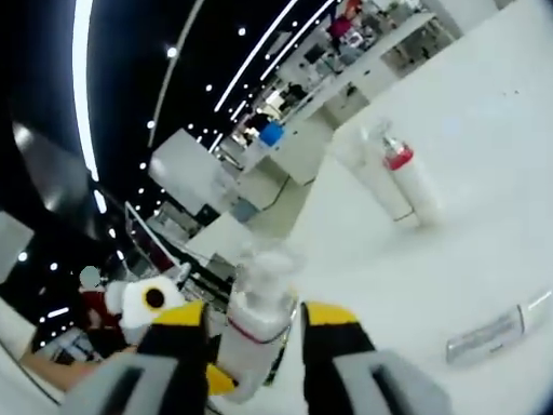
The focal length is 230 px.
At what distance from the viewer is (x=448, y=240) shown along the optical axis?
0.243 m

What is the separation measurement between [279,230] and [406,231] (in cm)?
266.5

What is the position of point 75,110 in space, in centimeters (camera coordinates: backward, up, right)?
(-139.3, 95.4, -194.4)

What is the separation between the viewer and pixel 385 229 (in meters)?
0.372

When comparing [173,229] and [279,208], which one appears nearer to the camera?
[279,208]

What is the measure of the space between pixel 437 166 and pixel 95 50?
281.6 centimetres

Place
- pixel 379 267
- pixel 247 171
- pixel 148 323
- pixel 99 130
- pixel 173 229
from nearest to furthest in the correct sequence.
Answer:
pixel 148 323 → pixel 379 267 → pixel 99 130 → pixel 247 171 → pixel 173 229

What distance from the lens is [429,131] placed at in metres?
0.421

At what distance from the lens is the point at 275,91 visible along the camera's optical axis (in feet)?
18.088

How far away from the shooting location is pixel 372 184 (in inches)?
11.50

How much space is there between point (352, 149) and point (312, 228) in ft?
1.130

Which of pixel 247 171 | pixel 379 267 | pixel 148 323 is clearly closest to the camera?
pixel 148 323

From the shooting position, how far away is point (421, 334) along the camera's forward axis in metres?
0.191

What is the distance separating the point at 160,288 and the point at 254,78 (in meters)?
6.413

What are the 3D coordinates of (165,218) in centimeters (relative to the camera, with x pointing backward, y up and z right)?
(-524.3, -29.9, -278.9)

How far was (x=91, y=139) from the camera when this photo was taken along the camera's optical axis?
1916 millimetres

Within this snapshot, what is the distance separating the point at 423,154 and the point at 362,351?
463 millimetres

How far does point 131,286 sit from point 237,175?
409.5cm

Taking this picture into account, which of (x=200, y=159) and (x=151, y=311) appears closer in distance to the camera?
(x=151, y=311)

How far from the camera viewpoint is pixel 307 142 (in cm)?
281.5

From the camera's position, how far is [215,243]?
1.990 meters

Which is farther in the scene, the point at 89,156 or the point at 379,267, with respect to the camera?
the point at 89,156

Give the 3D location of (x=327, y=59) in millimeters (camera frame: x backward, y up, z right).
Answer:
(-4695, 3657, 1371)
